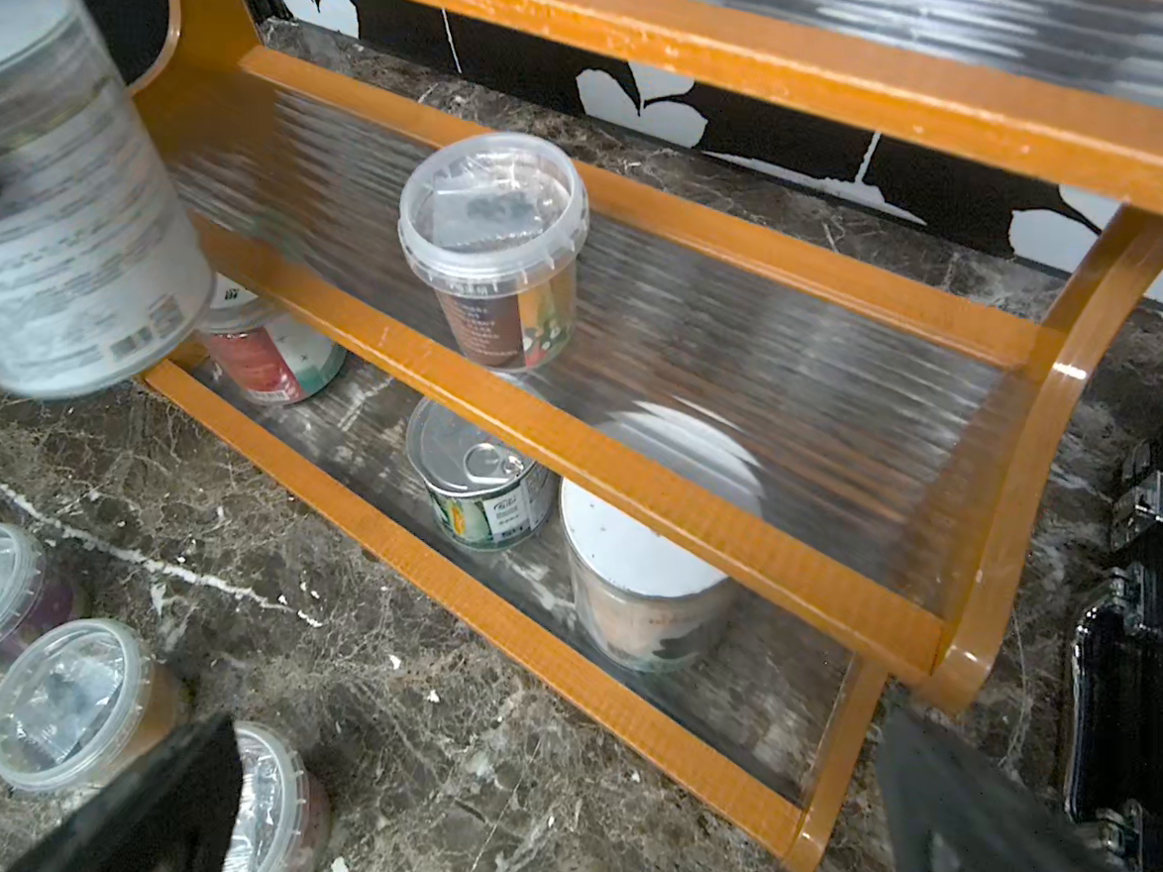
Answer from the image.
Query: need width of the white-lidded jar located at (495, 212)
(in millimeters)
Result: 60mm
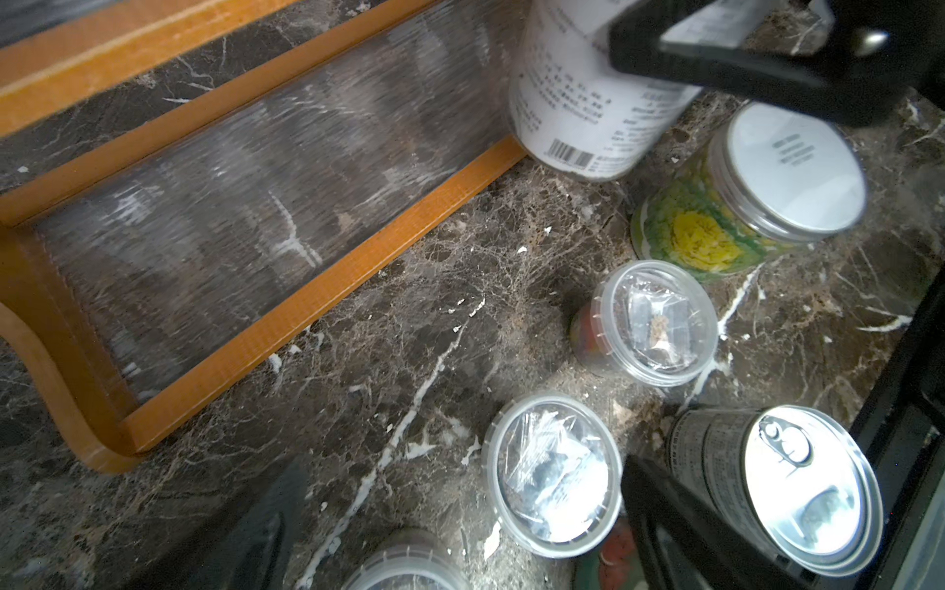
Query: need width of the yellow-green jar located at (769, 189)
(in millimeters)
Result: 80mm
